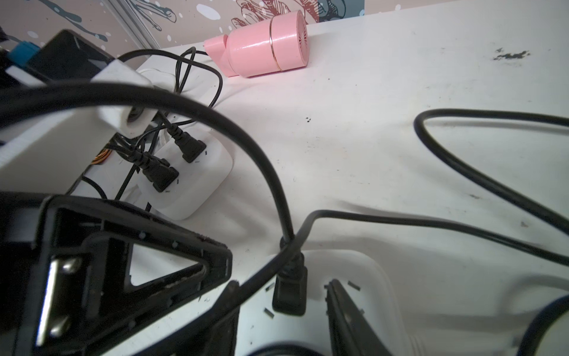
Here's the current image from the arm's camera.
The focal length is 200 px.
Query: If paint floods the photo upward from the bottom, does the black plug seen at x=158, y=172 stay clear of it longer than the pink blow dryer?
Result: No.
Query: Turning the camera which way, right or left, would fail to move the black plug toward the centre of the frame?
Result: Right.
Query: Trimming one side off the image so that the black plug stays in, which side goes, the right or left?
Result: Right.
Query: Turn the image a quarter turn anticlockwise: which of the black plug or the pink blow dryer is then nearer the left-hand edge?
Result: The pink blow dryer.
